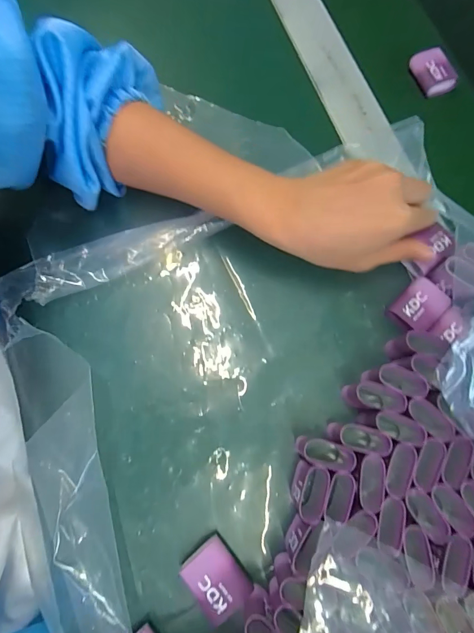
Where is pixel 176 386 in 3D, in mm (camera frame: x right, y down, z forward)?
(-49, 57, 292)

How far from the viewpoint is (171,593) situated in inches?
10.06

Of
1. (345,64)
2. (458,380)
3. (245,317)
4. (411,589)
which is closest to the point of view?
(411,589)

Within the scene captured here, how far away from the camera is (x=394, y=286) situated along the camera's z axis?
310mm

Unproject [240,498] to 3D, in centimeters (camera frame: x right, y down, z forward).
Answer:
(0.3, 13.9, 27.4)

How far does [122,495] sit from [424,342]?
25.3 cm

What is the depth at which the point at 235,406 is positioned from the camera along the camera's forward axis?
0.289 meters

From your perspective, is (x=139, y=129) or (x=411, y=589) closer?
(x=411, y=589)

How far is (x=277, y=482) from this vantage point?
27.8cm

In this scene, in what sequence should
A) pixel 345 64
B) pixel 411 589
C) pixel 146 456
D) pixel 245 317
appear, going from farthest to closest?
pixel 345 64 → pixel 245 317 → pixel 146 456 → pixel 411 589

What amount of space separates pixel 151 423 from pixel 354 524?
160 mm

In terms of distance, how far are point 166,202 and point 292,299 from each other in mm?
138

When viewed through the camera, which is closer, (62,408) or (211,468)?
(62,408)

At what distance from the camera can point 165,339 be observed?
30.0cm

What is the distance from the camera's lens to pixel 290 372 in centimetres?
29.5

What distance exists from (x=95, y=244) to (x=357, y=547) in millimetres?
299

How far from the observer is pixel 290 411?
0.945 feet

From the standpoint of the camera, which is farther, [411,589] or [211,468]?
[211,468]

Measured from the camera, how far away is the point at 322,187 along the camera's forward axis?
25.3 cm

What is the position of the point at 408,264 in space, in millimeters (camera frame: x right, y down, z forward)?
(148, -45, 308)

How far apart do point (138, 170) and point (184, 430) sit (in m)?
0.209

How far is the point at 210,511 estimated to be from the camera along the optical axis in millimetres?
271

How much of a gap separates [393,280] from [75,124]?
27.6 centimetres
